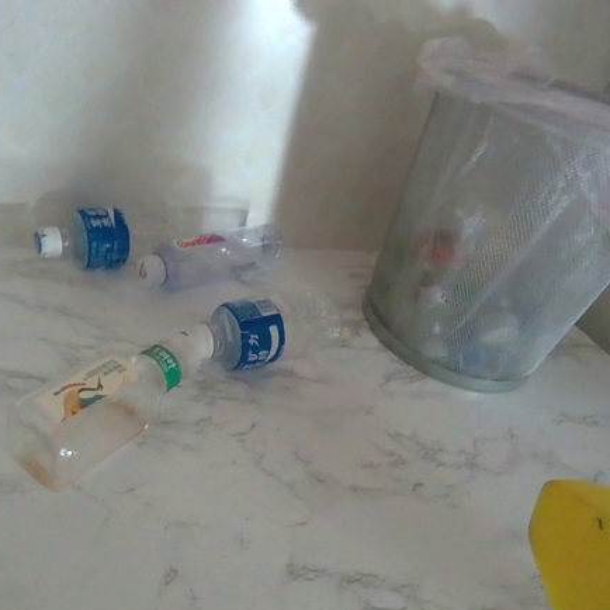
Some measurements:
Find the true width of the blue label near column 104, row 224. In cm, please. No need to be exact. Roughly 4 cm
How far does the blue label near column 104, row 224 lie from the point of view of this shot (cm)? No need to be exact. Roughly 57 cm
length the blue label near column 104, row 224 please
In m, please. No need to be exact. Roughly 0.06 m
